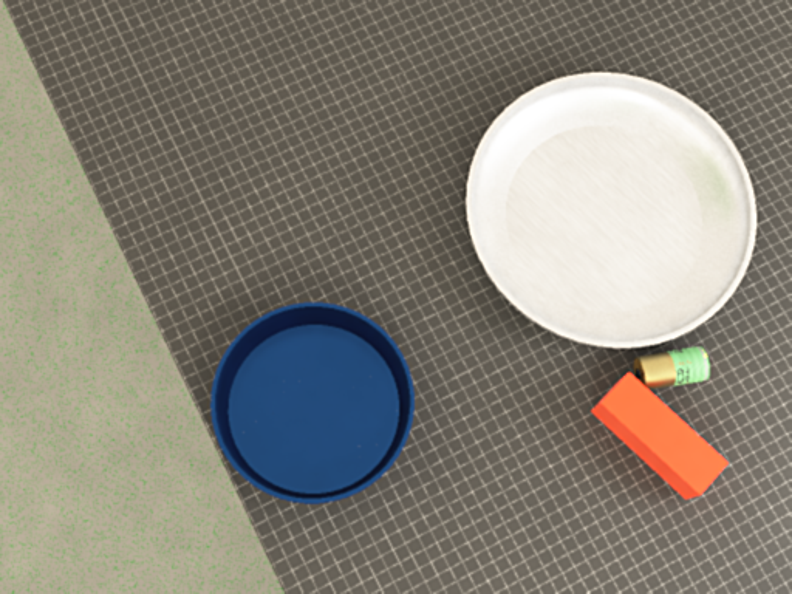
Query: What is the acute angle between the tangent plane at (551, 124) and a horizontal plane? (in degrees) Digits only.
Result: 21
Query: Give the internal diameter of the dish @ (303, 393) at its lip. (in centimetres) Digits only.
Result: 14.0
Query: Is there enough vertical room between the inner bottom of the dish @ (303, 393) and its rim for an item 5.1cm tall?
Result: nope
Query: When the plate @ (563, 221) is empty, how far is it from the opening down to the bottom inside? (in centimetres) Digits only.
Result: 2.6
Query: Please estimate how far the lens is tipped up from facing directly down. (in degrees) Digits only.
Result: 16
